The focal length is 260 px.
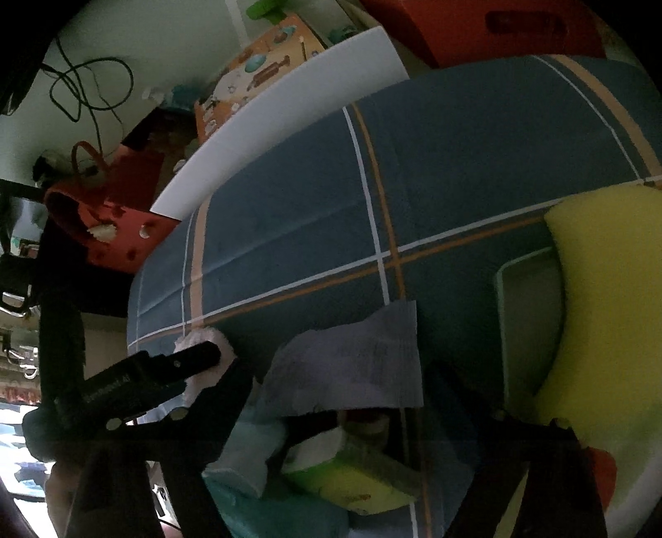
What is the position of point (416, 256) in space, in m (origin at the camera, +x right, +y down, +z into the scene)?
(0.045, -0.020, 0.135)

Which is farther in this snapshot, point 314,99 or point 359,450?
point 314,99

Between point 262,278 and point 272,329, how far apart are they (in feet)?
0.14

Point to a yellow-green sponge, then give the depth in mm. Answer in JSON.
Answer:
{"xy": [352, 479], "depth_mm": 91}

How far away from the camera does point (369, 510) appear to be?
10.1cm

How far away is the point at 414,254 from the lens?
13.5 centimetres

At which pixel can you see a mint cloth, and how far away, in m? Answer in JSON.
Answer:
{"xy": [248, 447], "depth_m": 0.106}

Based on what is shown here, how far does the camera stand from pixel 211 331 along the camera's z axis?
0.645ft

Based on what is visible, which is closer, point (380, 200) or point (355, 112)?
point (380, 200)

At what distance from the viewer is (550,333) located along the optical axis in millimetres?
89

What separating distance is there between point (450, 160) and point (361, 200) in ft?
0.21

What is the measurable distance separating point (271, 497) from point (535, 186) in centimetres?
21.9

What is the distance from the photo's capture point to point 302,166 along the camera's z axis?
0.19 m

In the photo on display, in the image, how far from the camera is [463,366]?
0.372ft

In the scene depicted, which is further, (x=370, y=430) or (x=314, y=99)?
(x=314, y=99)

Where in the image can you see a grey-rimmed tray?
(502,315)

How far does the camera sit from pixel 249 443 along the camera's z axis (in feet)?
0.36

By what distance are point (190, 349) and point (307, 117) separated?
246mm

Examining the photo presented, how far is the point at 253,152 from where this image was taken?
0.26 metres

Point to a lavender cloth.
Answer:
(352, 359)

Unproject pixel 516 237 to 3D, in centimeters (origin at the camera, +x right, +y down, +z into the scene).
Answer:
(9.5, -2.8, 10.6)
